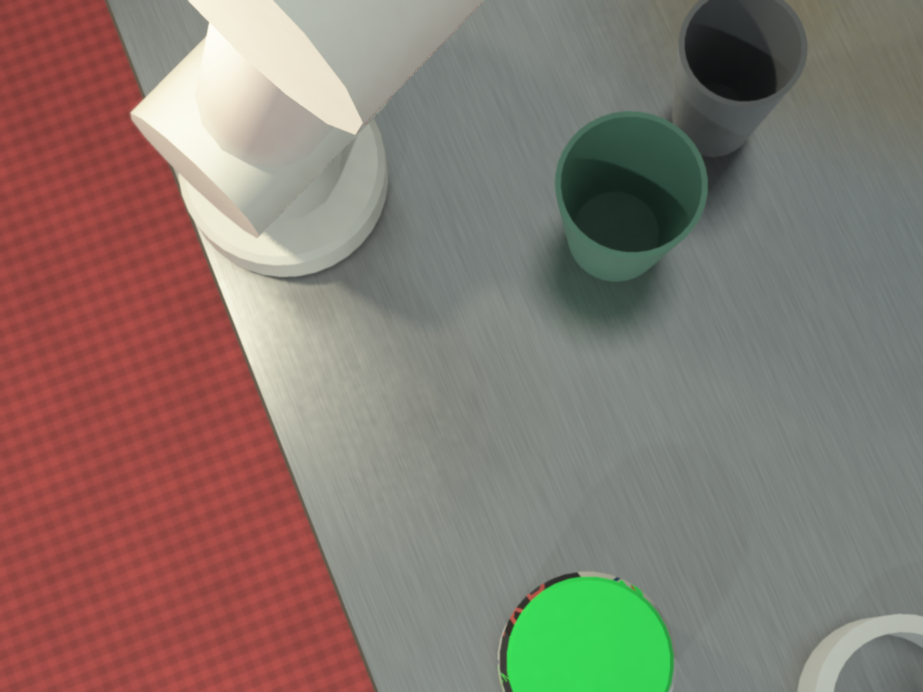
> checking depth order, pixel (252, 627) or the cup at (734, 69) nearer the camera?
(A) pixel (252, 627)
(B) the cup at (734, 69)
B
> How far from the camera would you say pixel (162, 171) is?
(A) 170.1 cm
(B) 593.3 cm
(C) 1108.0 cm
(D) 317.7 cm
A
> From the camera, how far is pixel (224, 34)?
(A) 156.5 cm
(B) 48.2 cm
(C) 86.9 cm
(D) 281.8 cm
B
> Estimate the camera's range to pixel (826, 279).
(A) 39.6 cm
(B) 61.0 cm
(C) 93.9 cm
C
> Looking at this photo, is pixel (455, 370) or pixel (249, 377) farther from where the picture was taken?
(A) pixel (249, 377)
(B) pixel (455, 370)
A
